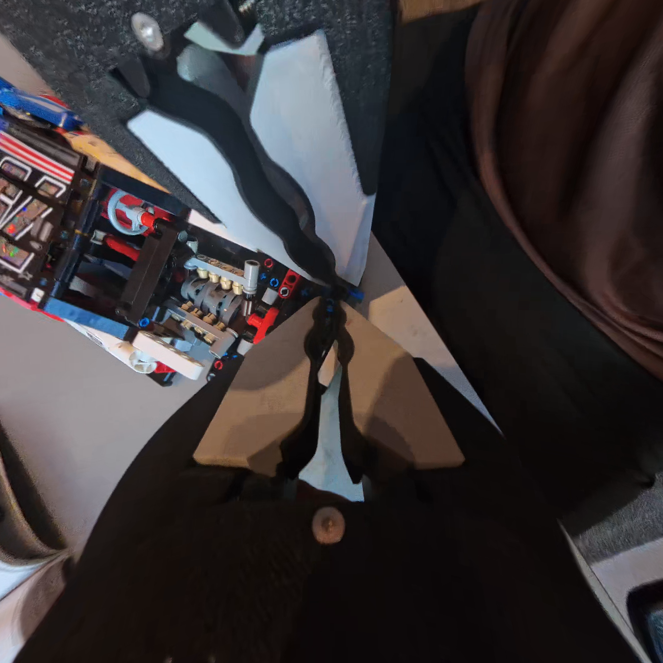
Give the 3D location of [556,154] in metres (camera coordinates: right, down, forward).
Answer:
(0.127, -0.100, 0.157)

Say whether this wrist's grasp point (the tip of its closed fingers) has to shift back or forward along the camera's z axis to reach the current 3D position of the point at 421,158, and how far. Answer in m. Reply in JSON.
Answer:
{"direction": "forward", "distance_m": 0.086}

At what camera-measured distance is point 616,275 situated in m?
0.166

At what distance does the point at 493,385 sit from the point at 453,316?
6.5 centimetres

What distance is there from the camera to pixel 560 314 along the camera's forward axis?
8.47 inches

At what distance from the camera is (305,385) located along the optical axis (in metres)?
0.084

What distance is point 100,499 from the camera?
0.661 feet

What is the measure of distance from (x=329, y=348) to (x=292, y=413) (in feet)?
0.249

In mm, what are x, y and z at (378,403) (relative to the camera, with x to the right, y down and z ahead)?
(13, 20, 78)

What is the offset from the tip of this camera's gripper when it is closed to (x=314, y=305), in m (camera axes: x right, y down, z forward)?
(-0.007, 0.003, -0.027)

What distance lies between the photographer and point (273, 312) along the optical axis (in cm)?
14.9

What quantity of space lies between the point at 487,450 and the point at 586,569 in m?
0.150

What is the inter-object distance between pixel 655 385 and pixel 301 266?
0.281m

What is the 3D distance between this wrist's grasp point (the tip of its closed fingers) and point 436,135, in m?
0.197

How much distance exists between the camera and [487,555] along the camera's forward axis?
4.6cm

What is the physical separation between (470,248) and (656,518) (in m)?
1.009

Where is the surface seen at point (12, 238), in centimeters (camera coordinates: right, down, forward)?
(-14.9, -4.4, 13.0)

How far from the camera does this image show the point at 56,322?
0.700ft

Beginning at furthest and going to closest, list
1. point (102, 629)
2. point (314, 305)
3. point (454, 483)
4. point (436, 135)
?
point (436, 135) > point (314, 305) > point (454, 483) > point (102, 629)

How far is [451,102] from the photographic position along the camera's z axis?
0.236m

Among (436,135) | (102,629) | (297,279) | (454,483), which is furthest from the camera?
(436,135)

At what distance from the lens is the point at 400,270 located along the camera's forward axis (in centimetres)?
24.9

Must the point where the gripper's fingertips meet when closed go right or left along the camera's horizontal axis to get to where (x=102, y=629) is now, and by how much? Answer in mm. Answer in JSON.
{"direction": "left", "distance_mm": 32}

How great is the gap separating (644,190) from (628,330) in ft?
0.360

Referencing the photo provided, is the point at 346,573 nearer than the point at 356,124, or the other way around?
the point at 346,573

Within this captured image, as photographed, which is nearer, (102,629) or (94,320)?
(102,629)

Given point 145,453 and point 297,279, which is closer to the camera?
point 145,453
